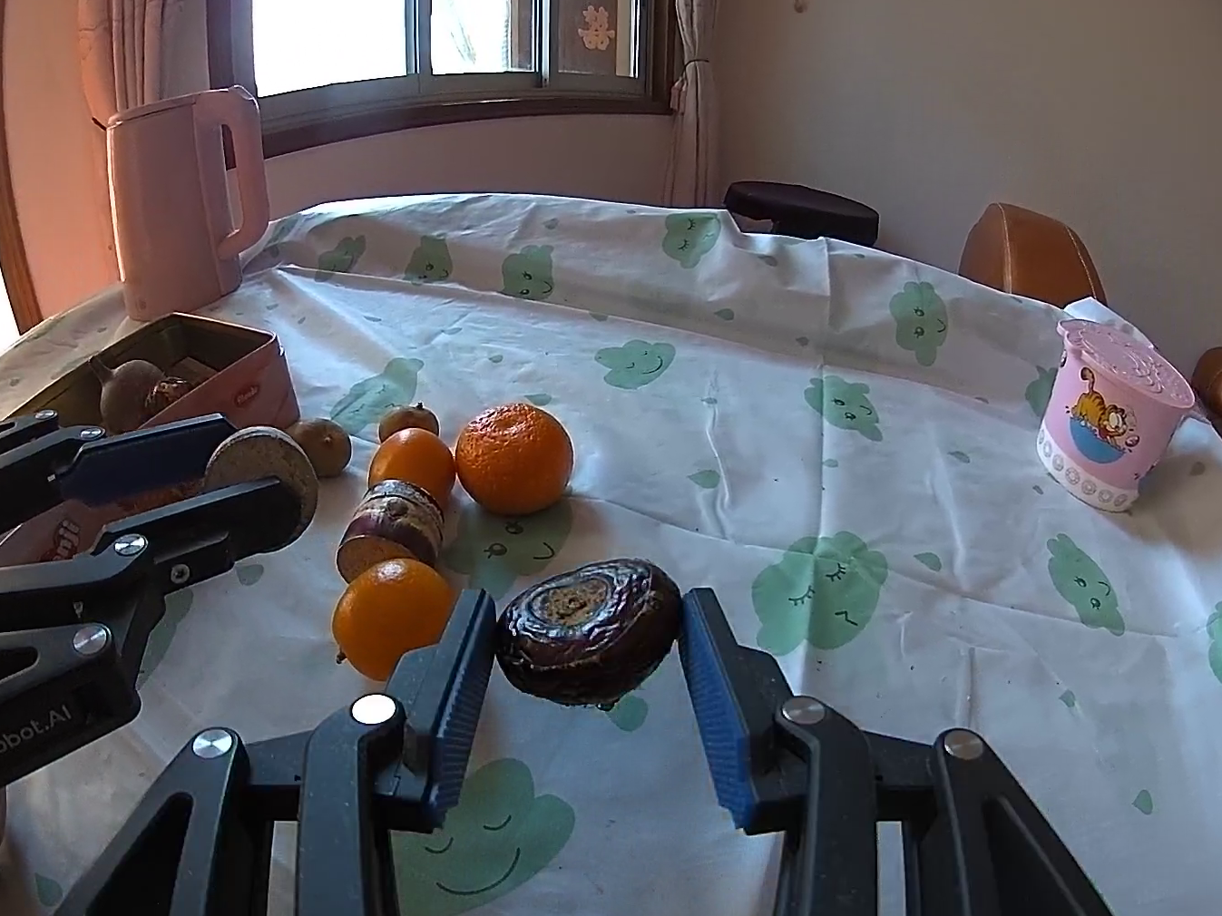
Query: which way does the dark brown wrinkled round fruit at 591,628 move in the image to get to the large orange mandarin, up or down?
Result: up
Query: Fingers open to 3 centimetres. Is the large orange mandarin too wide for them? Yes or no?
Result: Yes
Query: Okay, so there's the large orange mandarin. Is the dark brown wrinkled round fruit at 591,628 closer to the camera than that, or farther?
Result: closer
